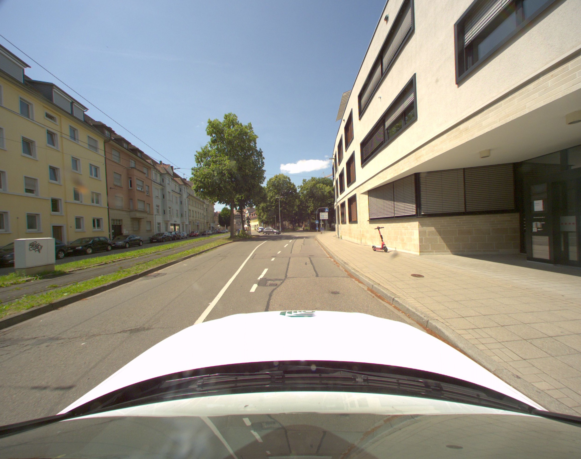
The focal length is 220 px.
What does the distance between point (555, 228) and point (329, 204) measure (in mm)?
67149

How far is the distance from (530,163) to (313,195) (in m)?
56.3

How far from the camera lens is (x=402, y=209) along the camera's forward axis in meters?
9.94

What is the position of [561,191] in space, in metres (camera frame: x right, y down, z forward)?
(8.10, -1.09, 6.60)

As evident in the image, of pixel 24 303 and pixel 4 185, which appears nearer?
pixel 24 303

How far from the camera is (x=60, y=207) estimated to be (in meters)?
20.8

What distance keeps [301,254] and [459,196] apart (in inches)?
302

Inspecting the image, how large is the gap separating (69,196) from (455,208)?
3166 centimetres

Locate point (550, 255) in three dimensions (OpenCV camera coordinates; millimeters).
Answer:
(7066, 741, 6009)

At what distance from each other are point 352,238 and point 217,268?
1168cm

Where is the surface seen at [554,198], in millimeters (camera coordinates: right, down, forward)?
(7150, -820, 5972)

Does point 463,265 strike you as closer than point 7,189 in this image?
Yes

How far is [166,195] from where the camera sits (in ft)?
147

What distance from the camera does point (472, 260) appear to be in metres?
7.05

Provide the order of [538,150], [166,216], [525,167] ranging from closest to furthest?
[538,150] < [525,167] < [166,216]

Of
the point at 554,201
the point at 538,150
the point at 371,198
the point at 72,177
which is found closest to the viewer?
the point at 554,201

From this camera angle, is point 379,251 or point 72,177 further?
point 72,177

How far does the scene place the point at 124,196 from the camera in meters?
31.3

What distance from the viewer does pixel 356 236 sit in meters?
16.0

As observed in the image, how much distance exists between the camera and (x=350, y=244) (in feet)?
50.2

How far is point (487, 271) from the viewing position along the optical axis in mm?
5460

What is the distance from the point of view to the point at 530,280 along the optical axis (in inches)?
179

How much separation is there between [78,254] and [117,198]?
1579cm
